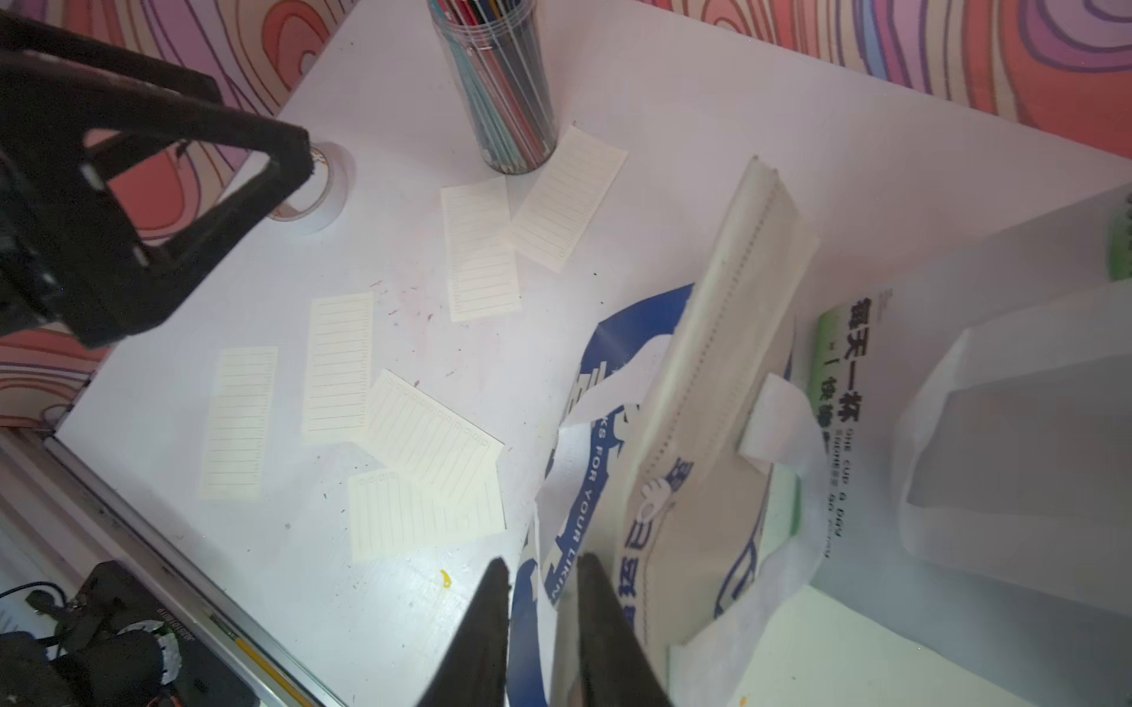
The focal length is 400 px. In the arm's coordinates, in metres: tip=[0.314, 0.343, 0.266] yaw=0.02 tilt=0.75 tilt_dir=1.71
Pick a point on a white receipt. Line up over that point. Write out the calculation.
White receipt: at (477, 212)
Where the gripper would land: (581, 504)
Offset right in the picture ≈ -0.104 m
Offset up in the picture ≈ 0.269 m
Picture right, in the arm's axes = (cos(yaw), sin(yaw)) = (cos(0.02), sin(0.02)) = (1.000, 0.020)
Picture up, in the arm's axes = (-sin(yaw), cos(yaw)) = (-0.020, 1.000)
Move = offset right × picture right + offset up × picture up = -0.104 × (1.000, 0.020) + 0.269 × (-0.020, 1.000) = (-0.109, 0.267) m
Goal = tip + move = (0.314, 0.343) + (-0.109, 0.267) = (0.205, 0.610) m
Length of the move = √((-0.109)² + 0.267²) = 0.288 m
Lined up already (within 0.02 m)? 0.288 ≥ 0.02, so no
